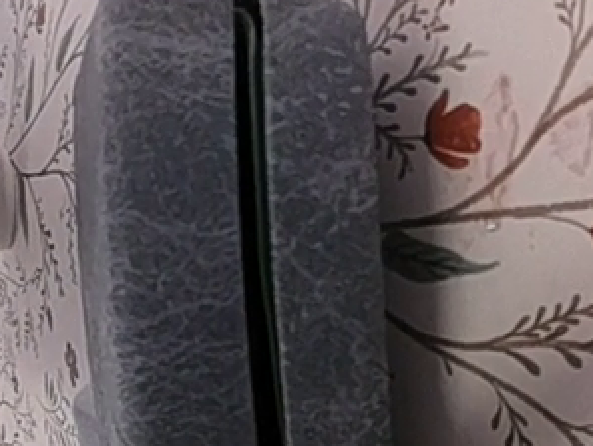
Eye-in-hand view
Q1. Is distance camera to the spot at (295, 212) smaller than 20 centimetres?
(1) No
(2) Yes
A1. 2

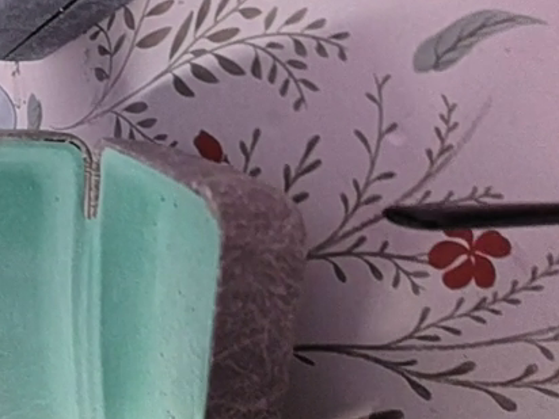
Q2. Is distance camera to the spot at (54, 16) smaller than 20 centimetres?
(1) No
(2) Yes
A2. 2

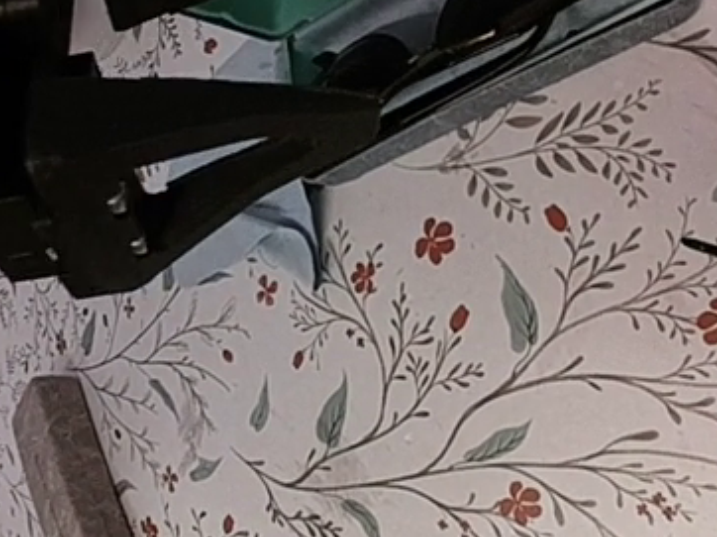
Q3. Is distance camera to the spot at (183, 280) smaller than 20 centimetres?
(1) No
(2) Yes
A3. 1

